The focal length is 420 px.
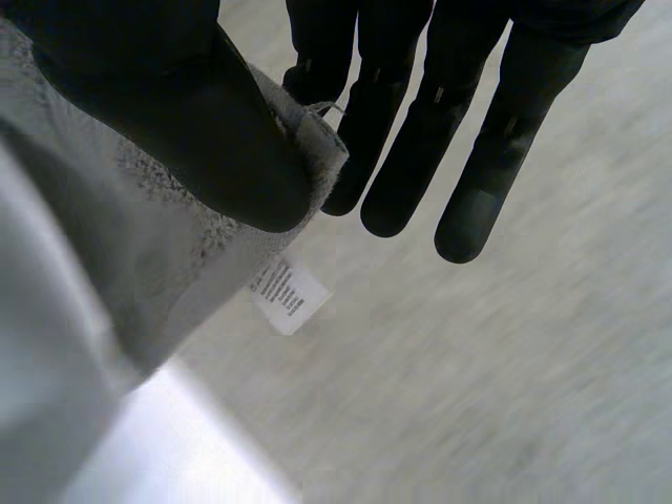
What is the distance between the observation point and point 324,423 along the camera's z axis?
0.559 meters

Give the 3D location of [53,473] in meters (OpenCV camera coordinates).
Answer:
(-0.218, 0.175, 0.319)

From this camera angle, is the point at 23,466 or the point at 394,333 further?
the point at 394,333

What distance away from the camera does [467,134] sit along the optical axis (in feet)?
1.740

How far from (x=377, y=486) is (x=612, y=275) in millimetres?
426

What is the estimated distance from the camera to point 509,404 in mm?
564

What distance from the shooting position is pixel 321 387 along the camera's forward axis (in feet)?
1.817

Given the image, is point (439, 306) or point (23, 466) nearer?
point (23, 466)

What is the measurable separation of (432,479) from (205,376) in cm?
34.3

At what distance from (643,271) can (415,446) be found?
0.381m

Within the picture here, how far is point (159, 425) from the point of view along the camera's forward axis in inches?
17.47

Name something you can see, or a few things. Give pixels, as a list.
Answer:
- white label (286, 295)

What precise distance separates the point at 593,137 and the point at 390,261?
302 millimetres

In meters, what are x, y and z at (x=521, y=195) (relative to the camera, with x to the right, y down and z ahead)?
(0.243, -0.068, 0.529)

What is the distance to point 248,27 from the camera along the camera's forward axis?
52.4 centimetres

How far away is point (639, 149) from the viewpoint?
20.48 inches

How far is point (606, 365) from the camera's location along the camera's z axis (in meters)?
0.552
